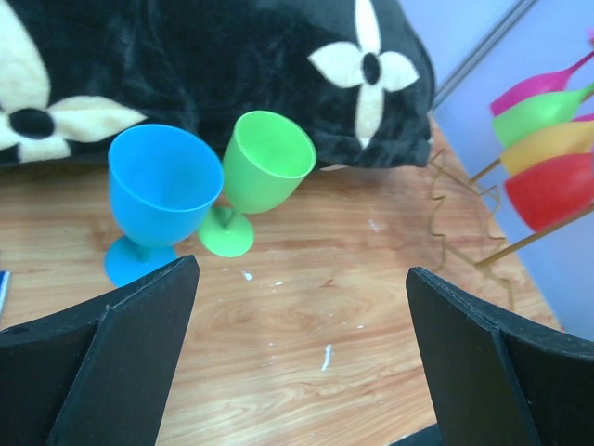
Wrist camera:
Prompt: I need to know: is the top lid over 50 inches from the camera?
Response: not visible

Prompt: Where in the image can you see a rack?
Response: [461, 226]

